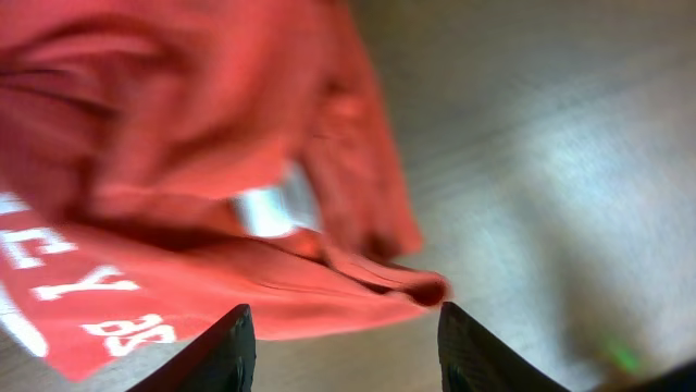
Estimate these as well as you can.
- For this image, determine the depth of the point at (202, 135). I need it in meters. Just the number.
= 0.180
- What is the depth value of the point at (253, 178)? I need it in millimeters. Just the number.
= 188
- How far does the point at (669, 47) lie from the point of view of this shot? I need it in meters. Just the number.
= 0.225
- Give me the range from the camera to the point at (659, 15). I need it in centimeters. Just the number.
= 21.6
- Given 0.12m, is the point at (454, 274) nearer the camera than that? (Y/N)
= N
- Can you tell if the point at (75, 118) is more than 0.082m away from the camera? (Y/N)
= Y
